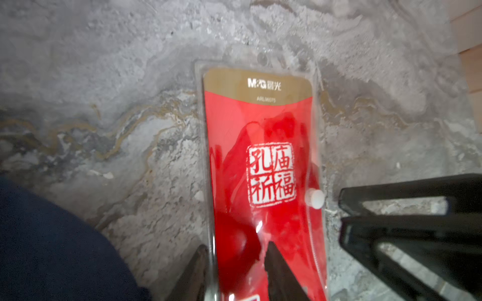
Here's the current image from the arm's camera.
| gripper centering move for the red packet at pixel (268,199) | right 0.8 inches, then up 0.7 inches |
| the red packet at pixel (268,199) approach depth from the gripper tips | 0.8 inches |
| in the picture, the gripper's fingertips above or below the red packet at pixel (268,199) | below |
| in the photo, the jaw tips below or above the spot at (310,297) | above |
